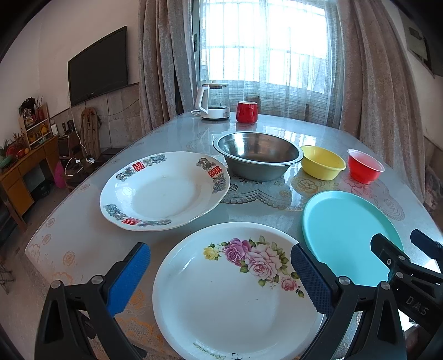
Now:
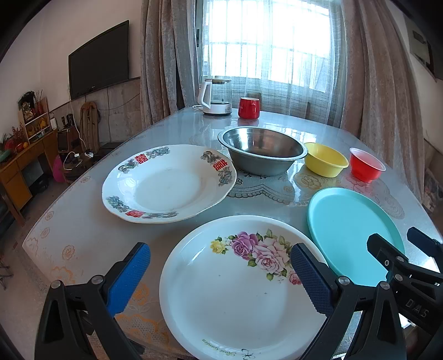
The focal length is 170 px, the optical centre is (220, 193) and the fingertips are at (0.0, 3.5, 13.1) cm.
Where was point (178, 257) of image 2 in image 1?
[171, 264]
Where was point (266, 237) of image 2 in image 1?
[259, 243]
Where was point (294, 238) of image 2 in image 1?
[287, 244]
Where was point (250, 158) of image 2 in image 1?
[245, 164]
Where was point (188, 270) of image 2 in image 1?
[181, 277]
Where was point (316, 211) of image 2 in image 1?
[311, 216]
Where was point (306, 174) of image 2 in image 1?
[303, 177]
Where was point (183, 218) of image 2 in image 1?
[176, 225]
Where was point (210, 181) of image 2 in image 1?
[205, 188]
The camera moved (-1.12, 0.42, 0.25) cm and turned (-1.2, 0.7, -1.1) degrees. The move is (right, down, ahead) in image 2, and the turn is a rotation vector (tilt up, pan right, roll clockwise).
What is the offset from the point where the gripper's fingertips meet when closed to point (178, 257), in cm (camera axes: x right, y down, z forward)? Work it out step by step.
Same point in image 1: (171, 264)
Lens distortion: too large to triangulate
Estimated depth: about 14.3 cm
Right of the camera: about -3.7 cm
Down from the camera: about 5.8 cm
From the fingertips = (right, down, depth) - fingertips = (-3.7, 5.8, 14.3) - (0.0, 3.5, 13.1) = (-3.7, 2.3, 1.2) cm
Between the fingers? no
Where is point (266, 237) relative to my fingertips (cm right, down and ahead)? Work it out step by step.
Same point in image 1: (259, 243)
Lens distortion: too large to triangulate
Estimated depth: about 17.7 cm
Right of the camera: about 5.1 cm
Down from the camera: about 4.8 cm
From the fingertips = (right, down, depth) - fingertips = (5.1, 4.8, 17.7) - (0.0, 3.5, 13.1) = (5.1, 1.3, 4.6) cm
Between the fingers? no
